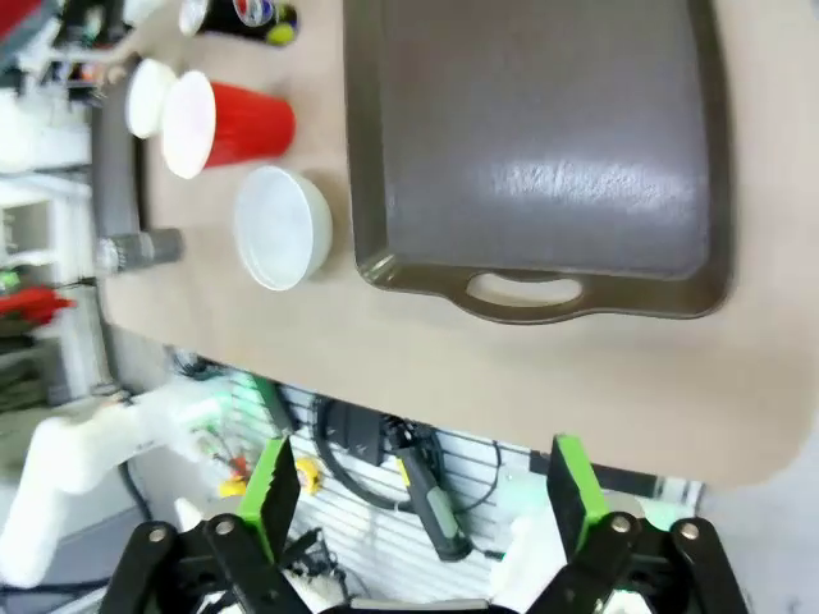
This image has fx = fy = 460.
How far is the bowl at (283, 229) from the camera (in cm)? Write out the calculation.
Real size ~ 11.8 cm
Opposite edges: (282, 168), (282, 291)
Size in pixels = 291 - 168 = 123 px
Distance from the camera = focal length * real size / size in pixels = 460 * 11.8 / 123 = 44.1 cm
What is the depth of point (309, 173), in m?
0.43
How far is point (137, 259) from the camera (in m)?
0.55
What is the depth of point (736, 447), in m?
0.26
